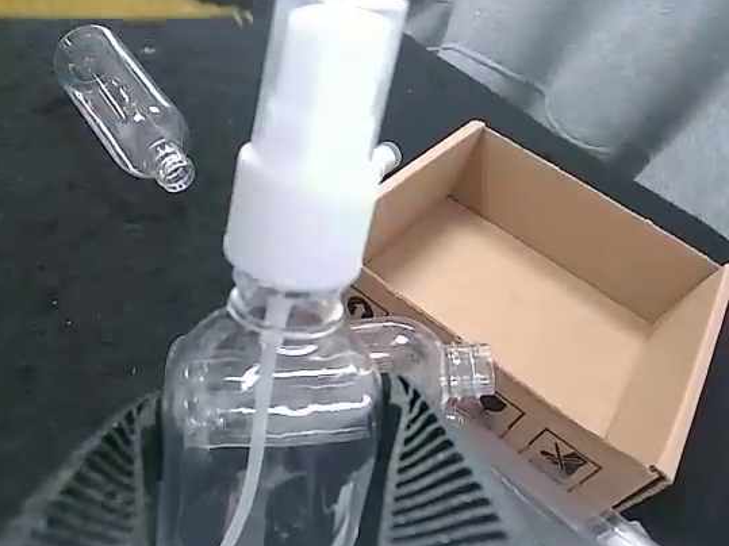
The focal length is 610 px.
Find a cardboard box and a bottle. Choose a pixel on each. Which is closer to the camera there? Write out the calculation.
Cardboard box: pixel (495, 249), depth ≈ 33.7 cm
Bottle: pixel (141, 127), depth ≈ 30.0 cm
Depths: 30.0 < 33.7
Answer: bottle
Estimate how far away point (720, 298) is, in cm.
27.0
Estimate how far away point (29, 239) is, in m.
0.269
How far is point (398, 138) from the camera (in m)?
0.385
